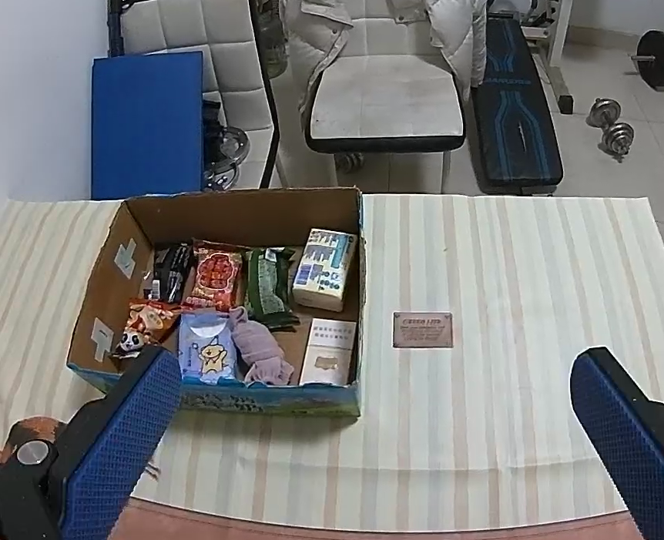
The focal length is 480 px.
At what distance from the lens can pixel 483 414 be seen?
522mm

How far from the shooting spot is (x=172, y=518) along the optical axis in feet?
1.612

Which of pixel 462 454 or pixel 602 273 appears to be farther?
pixel 602 273

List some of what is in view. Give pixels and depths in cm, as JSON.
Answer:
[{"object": "counter", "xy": [532, 386], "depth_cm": 53.0}]

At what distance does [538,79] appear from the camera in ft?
5.356

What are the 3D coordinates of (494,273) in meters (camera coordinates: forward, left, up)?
(0.617, -0.218, -0.007)

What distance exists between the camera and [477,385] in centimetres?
54.2

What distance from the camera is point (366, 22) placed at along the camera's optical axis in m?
1.312

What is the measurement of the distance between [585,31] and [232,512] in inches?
100.53

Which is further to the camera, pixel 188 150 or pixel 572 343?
pixel 188 150

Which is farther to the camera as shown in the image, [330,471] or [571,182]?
[571,182]

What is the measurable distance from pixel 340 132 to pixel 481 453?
950 mm

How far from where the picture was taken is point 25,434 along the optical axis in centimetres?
55.4

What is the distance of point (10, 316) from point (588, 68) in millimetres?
2423

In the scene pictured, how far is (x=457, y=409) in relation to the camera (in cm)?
53.0

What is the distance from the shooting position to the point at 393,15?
1.293 metres

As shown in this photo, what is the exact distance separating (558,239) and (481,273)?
13.4cm

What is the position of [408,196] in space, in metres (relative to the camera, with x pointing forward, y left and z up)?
(0.698, -0.114, 0.109)
